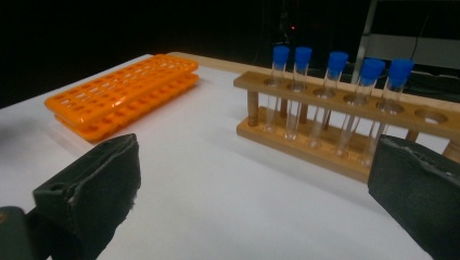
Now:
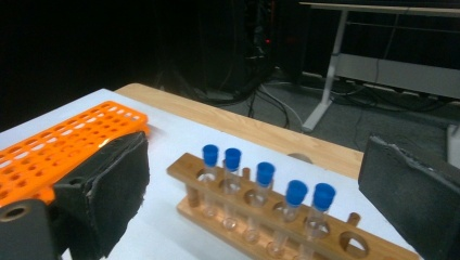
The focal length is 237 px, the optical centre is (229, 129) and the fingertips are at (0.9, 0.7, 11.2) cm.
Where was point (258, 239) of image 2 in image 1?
[321, 147]
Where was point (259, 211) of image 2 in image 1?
[330, 101]
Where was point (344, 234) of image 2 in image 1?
[419, 112]
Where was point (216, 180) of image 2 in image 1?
[283, 84]
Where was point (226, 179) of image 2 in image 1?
[292, 83]
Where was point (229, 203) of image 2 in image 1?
[299, 97]
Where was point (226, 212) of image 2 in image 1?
[286, 129]
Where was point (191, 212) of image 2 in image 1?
[251, 130]
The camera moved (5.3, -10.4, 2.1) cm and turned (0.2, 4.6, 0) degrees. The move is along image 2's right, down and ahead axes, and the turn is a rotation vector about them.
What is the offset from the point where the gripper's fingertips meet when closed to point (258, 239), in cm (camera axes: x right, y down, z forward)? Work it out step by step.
Same point in image 1: (321, 147)
Lens distortion: small
Without the rotation = (321, 147) rotated by (-0.2, -4.6, 0) degrees = (300, 147)
Parallax in y = 147 − 239 = -92 px
Pixels from centre = 147 − 129 = 18 px
Depth = (focal length × move down − pixels from centre × move ahead) ÷ parallax = (237 × (-10.4) − 18 × 2.1) ÷ (-92) = (-2464.8 − 37.8) ÷ (-92) = -2502.6 ÷ (-92) = 27.2 cm
Right of the camera ≈ 3.4 cm
Down from the camera ≈ 12.8 cm
Offset = (right, down, depth) − fingertips = (3.4, 12.8, 27.2) − (0.9, 0.7, 11.2) = (2.5, 12.1, 16.0) cm
Between the fingers? no
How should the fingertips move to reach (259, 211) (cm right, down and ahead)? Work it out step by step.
Same point in image 1: (330, 101)
Lens distortion: small
Without the rotation = (330, 101) rotated by (-0.2, -4.6, 0) degrees = (308, 103)
Parallax in y = 103 − 211 = -108 px
Pixels from centre = 103 − 129 = -26 px
Depth = (focal length × move down − pixels from centre × move ahead) ÷ parallax = (237 × (-10.4) − (-26) × 2.1) ÷ (-108) = (-2464.8 − (-54.6)) ÷ (-108) = -2410.2 ÷ (-108) = 22.3 cm
Right of the camera = (x − centre x) × depth ÷ focal length = (259 − 229) × 22.3 ÷ 237 = 2.8 cm
Down from the camera = (y − centre y) × depth ÷ focal length = (211 − 129) × 22.3 ÷ 237 = 7.7 cm
Offset = (right, down, depth) − fingertips = (2.8, 7.7, 22.3) − (0.9, 0.7, 11.2) = (1.9, 7.0, 11.1) cm
Between the fingers? no
